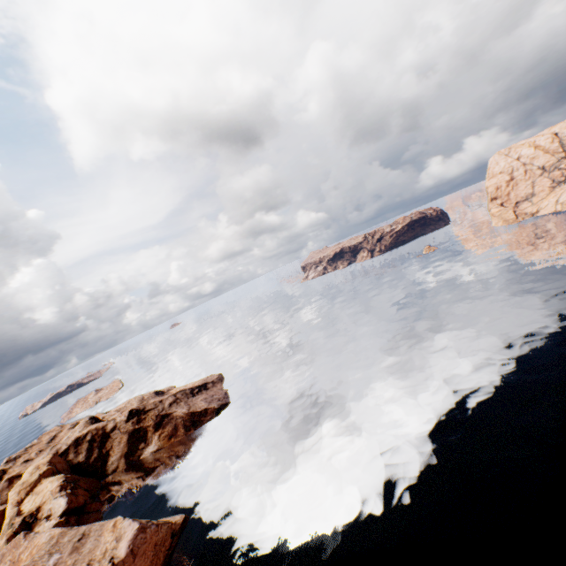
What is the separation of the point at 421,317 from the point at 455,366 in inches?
900

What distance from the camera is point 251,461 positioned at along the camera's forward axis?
4522 centimetres

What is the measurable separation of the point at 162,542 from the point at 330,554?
1924 centimetres

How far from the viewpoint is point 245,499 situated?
38438 millimetres

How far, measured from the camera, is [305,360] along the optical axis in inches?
2874

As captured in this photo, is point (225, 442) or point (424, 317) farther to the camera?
point (424, 317)

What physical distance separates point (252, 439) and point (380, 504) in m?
26.3

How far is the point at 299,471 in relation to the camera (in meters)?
38.9

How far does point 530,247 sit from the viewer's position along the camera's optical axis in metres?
79.8

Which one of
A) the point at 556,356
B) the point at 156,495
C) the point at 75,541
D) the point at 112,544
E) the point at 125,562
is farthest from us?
the point at 156,495

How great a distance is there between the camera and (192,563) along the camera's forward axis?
32.8m

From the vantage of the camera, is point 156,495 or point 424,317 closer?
point 156,495

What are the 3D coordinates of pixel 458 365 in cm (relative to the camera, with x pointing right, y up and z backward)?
(2817, -1327, -4541)

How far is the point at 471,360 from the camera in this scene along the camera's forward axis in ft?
148

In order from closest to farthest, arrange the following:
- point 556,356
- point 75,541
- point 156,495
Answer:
point 75,541
point 556,356
point 156,495

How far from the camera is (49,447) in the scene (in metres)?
71.4

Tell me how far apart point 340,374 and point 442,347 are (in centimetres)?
2010

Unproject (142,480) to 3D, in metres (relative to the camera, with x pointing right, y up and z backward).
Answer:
(-26.36, -37.17, -53.22)

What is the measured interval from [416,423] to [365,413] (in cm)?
816

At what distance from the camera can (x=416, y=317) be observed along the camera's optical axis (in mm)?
68812

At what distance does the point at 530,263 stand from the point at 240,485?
80332 mm

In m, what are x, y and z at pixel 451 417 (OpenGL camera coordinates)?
(21.69, -17.36, -36.44)

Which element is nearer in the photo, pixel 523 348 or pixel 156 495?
pixel 523 348
